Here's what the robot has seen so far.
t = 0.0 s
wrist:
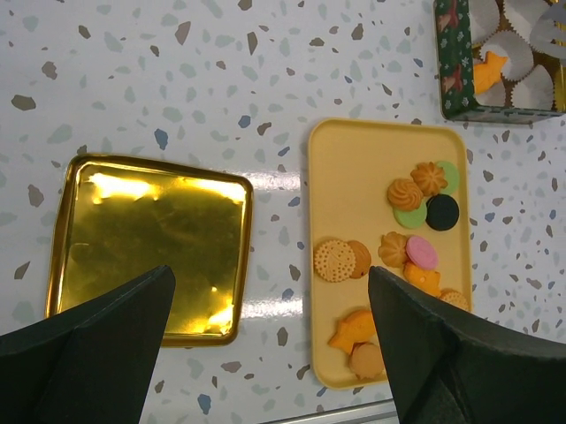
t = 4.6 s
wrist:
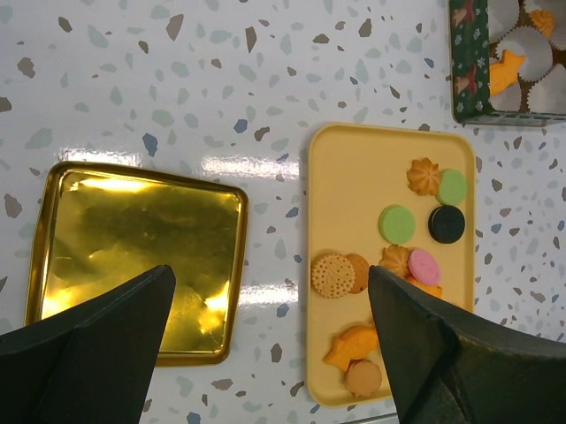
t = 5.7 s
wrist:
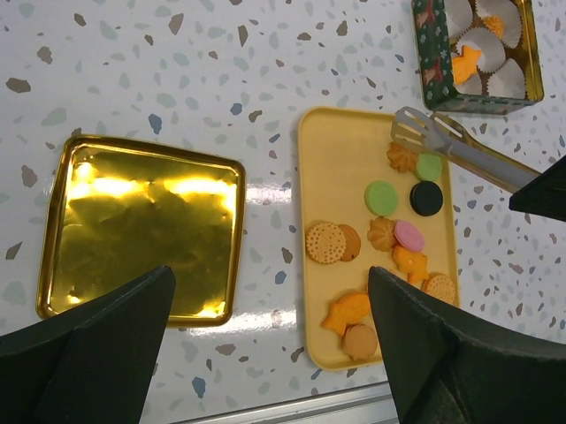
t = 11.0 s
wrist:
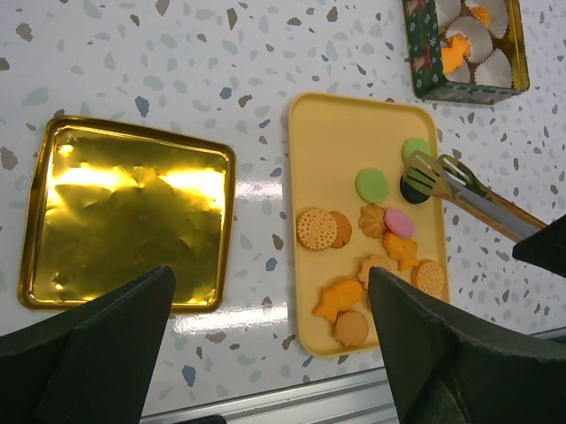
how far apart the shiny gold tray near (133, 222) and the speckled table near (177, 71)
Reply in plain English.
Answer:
Somewhere around 6.5 inches.
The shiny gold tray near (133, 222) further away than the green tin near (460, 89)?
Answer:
No
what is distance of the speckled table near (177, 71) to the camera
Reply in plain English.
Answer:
Close to 14.2 inches.
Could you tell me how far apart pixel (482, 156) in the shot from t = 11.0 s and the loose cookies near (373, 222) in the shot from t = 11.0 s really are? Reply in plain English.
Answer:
It's about 9.3 inches.
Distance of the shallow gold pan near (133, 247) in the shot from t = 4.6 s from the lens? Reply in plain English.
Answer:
Maybe 12.5 inches.
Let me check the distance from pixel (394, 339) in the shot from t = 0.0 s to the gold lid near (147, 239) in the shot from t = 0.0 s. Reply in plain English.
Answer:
About 11.2 inches apart.
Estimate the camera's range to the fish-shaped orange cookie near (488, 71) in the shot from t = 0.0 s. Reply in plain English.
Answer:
It's 17.3 inches away.
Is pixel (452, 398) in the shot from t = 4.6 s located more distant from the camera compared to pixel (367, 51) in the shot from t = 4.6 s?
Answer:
No
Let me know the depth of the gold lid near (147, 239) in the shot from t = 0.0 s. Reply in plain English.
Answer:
Looks like 13.3 inches.
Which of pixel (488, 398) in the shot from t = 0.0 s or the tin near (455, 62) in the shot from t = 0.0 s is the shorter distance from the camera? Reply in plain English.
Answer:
Looks like pixel (488, 398) in the shot from t = 0.0 s.
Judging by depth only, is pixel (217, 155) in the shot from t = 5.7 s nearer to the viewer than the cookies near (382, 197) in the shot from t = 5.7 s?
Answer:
Yes
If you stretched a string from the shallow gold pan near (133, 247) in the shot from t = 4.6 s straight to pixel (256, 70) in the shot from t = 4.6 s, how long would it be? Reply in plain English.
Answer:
About 8.4 inches apart.
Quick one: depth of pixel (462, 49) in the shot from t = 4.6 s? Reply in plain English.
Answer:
15.8 inches from the camera.
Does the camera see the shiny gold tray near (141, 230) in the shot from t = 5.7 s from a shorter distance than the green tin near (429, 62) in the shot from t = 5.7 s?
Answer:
Yes
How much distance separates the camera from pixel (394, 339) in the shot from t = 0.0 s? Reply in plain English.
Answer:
I'd estimate 4.5 inches.
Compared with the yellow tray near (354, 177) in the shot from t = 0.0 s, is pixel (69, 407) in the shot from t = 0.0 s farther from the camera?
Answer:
No
